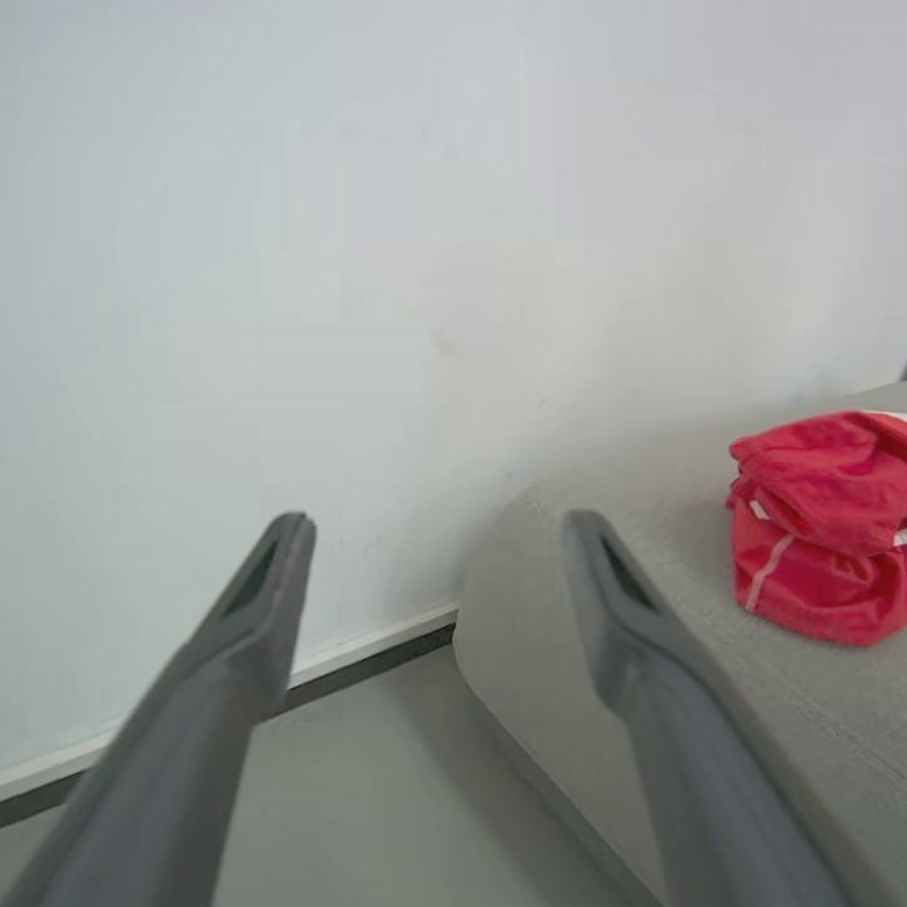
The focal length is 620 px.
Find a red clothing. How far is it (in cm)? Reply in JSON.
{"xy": [855, 480], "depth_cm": 40.7}
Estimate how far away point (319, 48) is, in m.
0.427
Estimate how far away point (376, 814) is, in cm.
63.2
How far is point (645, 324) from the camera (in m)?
0.782
